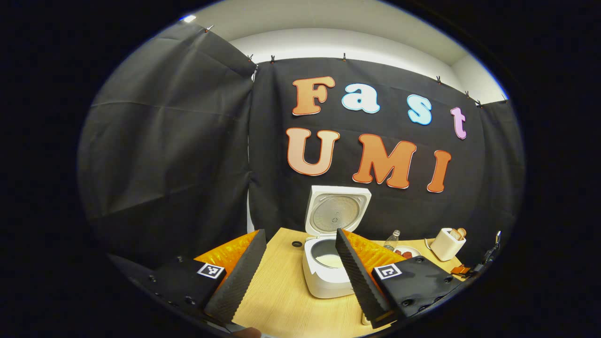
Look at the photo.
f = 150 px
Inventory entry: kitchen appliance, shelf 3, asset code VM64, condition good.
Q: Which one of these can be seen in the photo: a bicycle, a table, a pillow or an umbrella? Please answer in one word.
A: Table
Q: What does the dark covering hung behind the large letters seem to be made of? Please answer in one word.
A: Fabric
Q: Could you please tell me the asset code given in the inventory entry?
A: VM64
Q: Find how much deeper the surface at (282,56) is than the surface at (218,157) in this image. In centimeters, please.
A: 13.6 centimetres
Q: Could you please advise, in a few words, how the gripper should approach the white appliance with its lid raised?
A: Gently, avoiding the open lid.
